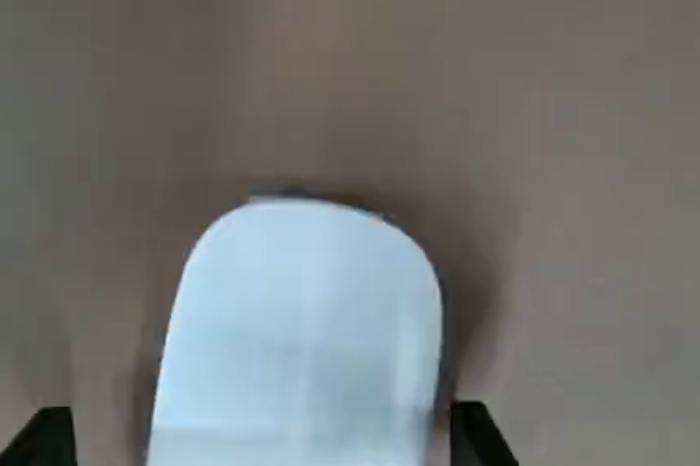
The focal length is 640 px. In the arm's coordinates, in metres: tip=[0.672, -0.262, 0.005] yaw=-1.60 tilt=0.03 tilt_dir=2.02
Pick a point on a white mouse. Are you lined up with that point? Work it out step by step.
White mouse: at (295, 392)
Going straight down, the gripper lands at: (268, 408)
Gap right in the image ≈ 0.008 m
Gap up in the image ≈ 0.014 m
Image right, in the arm's axes = (cos(yaw), sin(yaw)) = (cos(-1.60), sin(-1.60)) = (-0.029, -1.000)
Image up, in the arm's axes = (-sin(yaw), cos(yaw)) = (1.000, -0.029)
Move = gap right × image right + gap up × image up = 0.008 × (-0.029, -1.000) + 0.014 × (1.000, -0.029) = (0.014, -0.008) m
Target = tip + move = (0.672, -0.262) + (0.014, -0.008) = (0.686, -0.270) m
Distance to move = √(0.014² + (-0.008)²) = 0.016 m
Lined up (within 0.02 m)? 0.016 < 0.02, so yes
